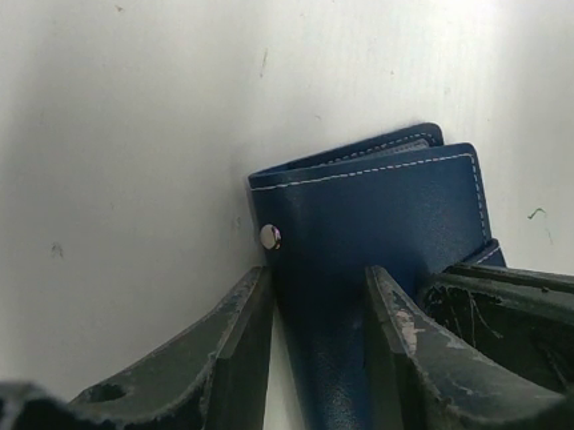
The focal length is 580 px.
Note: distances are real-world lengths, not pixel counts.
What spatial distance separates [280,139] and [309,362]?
6.0 cm

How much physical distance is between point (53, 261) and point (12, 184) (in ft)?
0.061

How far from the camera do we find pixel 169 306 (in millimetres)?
142

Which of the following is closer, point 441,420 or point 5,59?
point 441,420

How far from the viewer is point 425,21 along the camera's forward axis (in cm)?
18.6

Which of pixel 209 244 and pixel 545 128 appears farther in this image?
pixel 545 128

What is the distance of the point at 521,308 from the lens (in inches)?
5.16

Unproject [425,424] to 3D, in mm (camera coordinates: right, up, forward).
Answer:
(15, -23, 62)

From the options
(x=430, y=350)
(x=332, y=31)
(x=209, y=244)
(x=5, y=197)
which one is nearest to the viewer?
(x=430, y=350)

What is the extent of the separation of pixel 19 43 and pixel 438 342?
0.347 ft

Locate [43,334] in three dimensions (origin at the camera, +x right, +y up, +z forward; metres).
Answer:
(-0.052, -0.026, 0.128)

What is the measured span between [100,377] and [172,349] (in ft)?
0.157

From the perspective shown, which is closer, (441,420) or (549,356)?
(441,420)

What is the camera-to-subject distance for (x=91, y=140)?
133mm

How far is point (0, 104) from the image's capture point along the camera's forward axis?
0.124 meters

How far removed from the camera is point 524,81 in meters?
0.211

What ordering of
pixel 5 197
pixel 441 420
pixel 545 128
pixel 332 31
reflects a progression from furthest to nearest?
pixel 545 128 → pixel 332 31 → pixel 5 197 → pixel 441 420

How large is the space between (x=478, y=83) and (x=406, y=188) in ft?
0.210

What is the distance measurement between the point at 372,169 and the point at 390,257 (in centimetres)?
2.5

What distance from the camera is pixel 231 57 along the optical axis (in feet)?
0.495

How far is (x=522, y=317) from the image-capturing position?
13.2 centimetres

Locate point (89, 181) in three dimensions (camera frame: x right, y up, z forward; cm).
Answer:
(-4.4, 0.8, 13.3)

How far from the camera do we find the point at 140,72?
0.139 m
